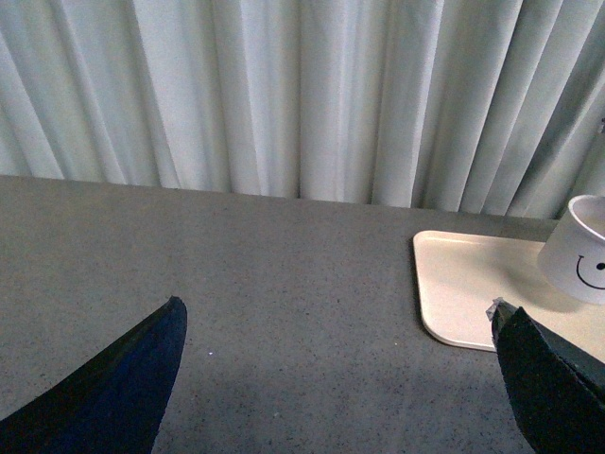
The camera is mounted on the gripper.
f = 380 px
Seen from the camera, of the spot at [572, 93] and the spot at [454, 183] the further one is the spot at [454, 183].
Seen from the camera, of the spot at [42, 32] and the spot at [554, 439] the further one is the spot at [42, 32].
From the look of it, the spot at [69, 252] is 550 mm from the camera.
The distance between the camera and the spot at [492, 148] comes out to 590 mm.
Relative to the camera, the spot at [295, 98] sits at a depth of 631 mm.
A straight line from the spot at [295, 98] to the spot at [492, 148] would be 328 mm long.
